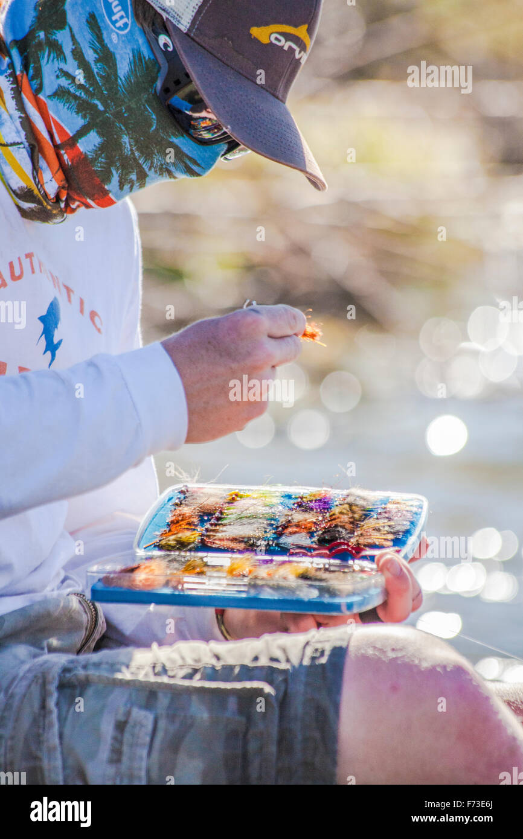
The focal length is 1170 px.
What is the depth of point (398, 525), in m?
1.012
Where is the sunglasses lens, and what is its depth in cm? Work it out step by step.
Location: (196, 118)
Endpoints: (176, 96), (221, 142)
Span in pixels = √((221 − 176)² + (142 − 96)²) = 64 px
Actual span ≈ 5.4 cm
Distance from the camera = focal length × actual span ÷ span in pixels = 1170 × 5.4 ÷ 64 = 98.7 cm
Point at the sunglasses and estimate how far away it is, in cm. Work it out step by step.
Location: (187, 97)
Endpoints: (145, 28), (226, 159)
Span in pixels = √((226 − 145)² + (159 − 28)²) = 154 px
Actual span ≈ 13.0 cm
Distance from the camera = focal length × actual span ÷ span in pixels = 1170 × 13.0 ÷ 154 = 98.8 cm
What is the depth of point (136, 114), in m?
0.994
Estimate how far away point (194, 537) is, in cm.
99.6
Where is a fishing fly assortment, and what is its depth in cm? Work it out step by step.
Location: (265, 547)
Endpoints: (89, 572), (419, 535)
Span in pixels = √((419 − 89)² + (572 − 535)²) = 332 px
Actual span ≈ 27.7 cm
Distance from the camera = focal length × actual span ÷ span in pixels = 1170 × 27.7 ÷ 332 = 97.6 cm
